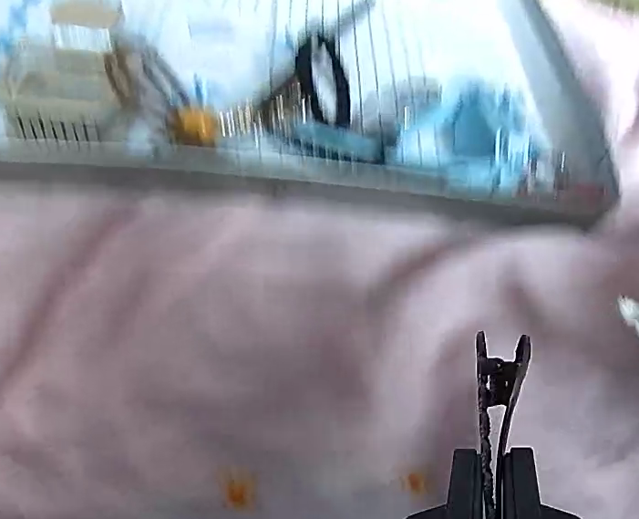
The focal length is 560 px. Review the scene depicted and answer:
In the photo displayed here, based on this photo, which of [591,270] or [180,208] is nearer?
[180,208]

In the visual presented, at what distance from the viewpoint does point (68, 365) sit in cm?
17.2

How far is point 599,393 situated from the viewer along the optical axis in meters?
0.20

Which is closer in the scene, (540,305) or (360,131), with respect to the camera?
(540,305)

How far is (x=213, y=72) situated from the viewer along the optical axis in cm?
25.8

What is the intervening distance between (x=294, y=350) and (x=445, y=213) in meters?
0.09

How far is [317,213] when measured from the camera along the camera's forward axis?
225mm

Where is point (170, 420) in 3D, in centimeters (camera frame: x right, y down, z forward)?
(-4.9, 4.8, 16.7)

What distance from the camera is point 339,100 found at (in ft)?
0.87

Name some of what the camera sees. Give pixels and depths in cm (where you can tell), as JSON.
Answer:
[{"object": "grey tray", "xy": [246, 177], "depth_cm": 20.9}, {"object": "black hair tie", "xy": [324, 77]}, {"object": "black hair clip", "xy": [501, 387], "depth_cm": 11.4}, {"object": "pink blanket", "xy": [118, 327], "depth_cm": 18.3}]

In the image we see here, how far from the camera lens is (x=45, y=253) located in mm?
190

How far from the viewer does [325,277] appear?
0.21 m

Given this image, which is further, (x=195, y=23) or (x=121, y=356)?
(x=195, y=23)

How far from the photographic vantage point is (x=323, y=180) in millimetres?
214

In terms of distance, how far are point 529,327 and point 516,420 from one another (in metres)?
0.04

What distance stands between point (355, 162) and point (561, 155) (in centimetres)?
13.8

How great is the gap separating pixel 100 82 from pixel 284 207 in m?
0.09

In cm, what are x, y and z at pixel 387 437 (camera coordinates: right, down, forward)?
(2.1, 5.8, 17.8)
